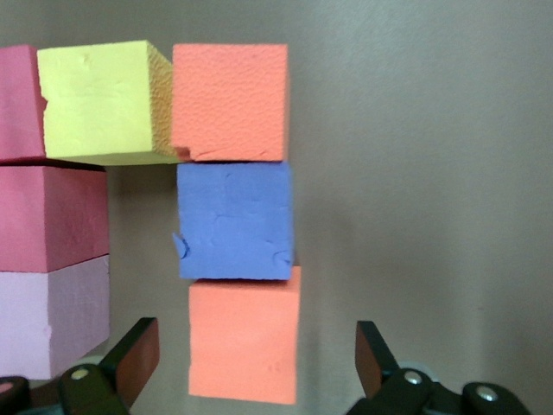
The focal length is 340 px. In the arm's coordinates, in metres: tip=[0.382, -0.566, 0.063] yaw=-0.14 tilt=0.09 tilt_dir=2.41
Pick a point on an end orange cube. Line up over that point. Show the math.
End orange cube: pixel (244, 346)
Where the gripper would land: (261, 329)
Offset right in the picture ≈ -0.009 m
Offset up in the picture ≈ -0.009 m
Picture right, in the arm's axes = (cos(yaw), sin(yaw)) = (cos(-0.14), sin(-0.14)) = (0.990, -0.140)
Picture up, in the arm's axes = (-sin(yaw), cos(yaw)) = (0.140, 0.990)
Move = offset right × picture right + offset up × picture up = -0.009 × (0.990, -0.140) + (-0.009) × (0.140, 0.990) = (-0.010, -0.008) m
New position = tip + move = (0.382, -0.566) + (-0.010, -0.008) = (0.372, -0.574) m
Distance to move = √((-0.010)² + (-0.008)²) = 0.013 m
Lined up before moving (within 0.02 m)? 0.013 < 0.02, so yes
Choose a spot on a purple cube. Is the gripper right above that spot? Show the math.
Purple cube: pixel (233, 220)
Where the gripper would land: (261, 329)
Offset right in the picture ≈ -0.014 m
Offset up in the picture ≈ 0.057 m
Picture right, in the arm's axes = (cos(yaw), sin(yaw)) = (cos(-0.14), sin(-0.14)) = (0.990, -0.140)
Picture up, in the arm's axes = (-sin(yaw), cos(yaw)) = (0.140, 0.990)
Move = offset right × picture right + offset up × picture up = -0.014 × (0.990, -0.140) + 0.057 × (0.140, 0.990) = (-0.006, 0.058) m
New position = tip + move = (0.382, -0.566) + (-0.006, 0.058) = (0.376, -0.508) m
Distance to move = √((-0.006)² + 0.058²) = 0.058 m
Lined up (within 0.02 m)? 0.058 ≥ 0.02, so no
